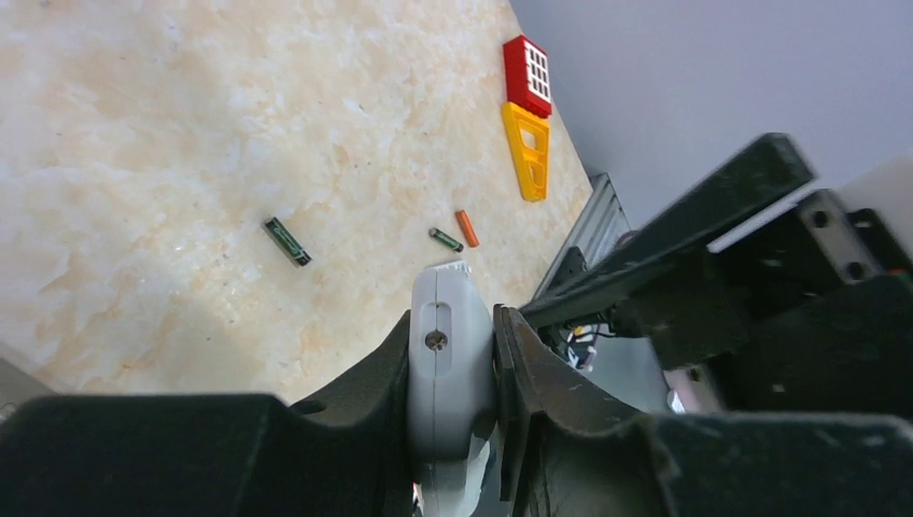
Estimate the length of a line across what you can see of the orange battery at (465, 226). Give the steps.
Physical span ~ 4.5 cm
Edges: (459, 210), (475, 247)
Apparent span = sqrt((475 - 459)**2 + (247 - 210)**2) = 40 px
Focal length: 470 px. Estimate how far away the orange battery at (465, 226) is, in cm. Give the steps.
Distance = focal length * physical span / apparent span = 470 * 4.5 / 40 = 52.9 cm
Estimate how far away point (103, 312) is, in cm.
26.5
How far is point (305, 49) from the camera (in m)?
0.40
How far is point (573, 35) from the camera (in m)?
0.72
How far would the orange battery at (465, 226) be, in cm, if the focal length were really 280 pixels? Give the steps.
Distance = focal length * physical span / apparent span = 280 * 4.5 / 40 = 31.5 cm
